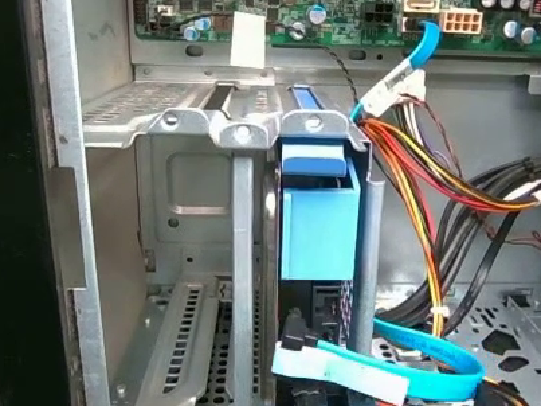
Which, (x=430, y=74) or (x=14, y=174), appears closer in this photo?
(x=14, y=174)

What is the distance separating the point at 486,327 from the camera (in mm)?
300

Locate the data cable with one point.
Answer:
[439,386]

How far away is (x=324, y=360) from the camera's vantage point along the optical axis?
14.2 cm

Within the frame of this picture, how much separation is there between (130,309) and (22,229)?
0.142 meters

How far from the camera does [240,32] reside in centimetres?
21.5

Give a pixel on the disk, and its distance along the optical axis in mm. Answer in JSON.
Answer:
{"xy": [314, 227], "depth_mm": 146}

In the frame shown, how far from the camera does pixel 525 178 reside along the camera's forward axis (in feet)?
0.804

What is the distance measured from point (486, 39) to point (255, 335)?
197 millimetres

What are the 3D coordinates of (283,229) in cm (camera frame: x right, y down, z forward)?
(0.4, 0.7, 14.7)

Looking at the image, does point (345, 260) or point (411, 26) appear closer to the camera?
point (345, 260)

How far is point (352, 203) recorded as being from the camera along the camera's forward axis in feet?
0.475

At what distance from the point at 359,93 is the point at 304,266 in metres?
0.160

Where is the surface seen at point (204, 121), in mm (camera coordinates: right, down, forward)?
(-17, -21, 135)

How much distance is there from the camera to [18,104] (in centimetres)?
11.7

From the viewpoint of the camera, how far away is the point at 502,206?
0.241 m

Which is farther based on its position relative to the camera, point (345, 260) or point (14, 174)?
point (345, 260)

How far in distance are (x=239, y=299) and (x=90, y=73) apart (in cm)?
11.1

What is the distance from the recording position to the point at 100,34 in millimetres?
220
